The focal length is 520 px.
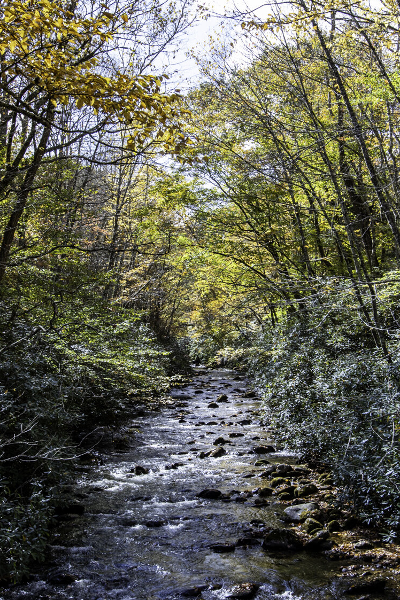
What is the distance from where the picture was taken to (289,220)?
509 inches

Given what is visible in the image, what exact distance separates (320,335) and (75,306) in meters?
5.21

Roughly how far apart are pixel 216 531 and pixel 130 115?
5380 millimetres

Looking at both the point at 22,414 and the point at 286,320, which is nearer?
the point at 22,414

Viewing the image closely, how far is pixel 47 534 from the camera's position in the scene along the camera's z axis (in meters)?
6.72

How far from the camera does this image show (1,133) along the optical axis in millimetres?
10147

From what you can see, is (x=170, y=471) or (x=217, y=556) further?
(x=170, y=471)

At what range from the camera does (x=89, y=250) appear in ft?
25.1

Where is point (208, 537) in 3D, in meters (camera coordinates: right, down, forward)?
(0.12, 3.16, 6.87)

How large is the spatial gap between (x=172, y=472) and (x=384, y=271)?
20.1 ft

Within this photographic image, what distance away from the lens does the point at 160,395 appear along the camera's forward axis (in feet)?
57.3

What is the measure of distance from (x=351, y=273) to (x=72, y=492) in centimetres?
766

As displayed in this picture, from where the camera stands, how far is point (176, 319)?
28923mm

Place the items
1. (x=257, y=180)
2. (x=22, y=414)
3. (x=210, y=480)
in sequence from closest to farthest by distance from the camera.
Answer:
(x=22, y=414)
(x=210, y=480)
(x=257, y=180)

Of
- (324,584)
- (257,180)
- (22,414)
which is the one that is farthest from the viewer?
(257,180)

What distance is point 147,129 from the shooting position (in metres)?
4.88

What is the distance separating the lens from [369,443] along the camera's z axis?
6768 millimetres

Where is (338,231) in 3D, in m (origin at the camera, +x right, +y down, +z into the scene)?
(3.25, -1.60, 12.23)

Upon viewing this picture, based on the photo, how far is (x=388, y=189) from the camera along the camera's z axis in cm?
788

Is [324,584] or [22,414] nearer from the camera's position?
[324,584]

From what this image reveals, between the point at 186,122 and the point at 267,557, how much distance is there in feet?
24.3

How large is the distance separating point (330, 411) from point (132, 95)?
5.78m

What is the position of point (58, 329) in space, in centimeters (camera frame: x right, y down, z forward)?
(-234, 49, 875)
